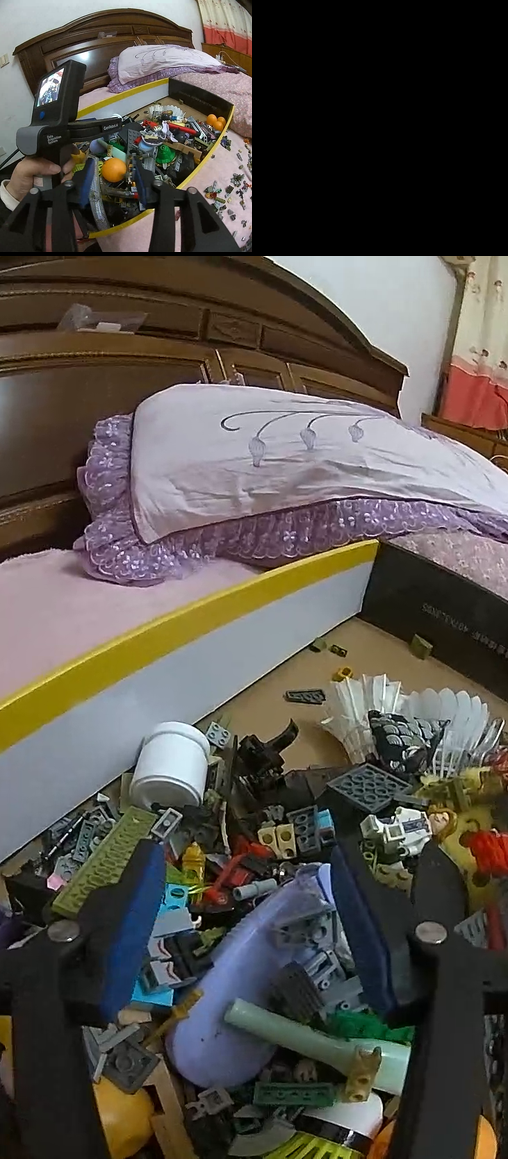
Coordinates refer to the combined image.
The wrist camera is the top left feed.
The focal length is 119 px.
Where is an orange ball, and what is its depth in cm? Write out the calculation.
Pixel: (113, 169)
Edges: (101, 168), (126, 171)
Size in pixels = √((126 − 101)² + (171 − 168)²) = 25 px
Physical size ≈ 3.7 cm
Distance = focal length × physical size ÷ size in pixels = 119 × 3.7 ÷ 25 = 17.6 cm
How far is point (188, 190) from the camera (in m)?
0.07
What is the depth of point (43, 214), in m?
0.06
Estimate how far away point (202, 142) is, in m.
0.18
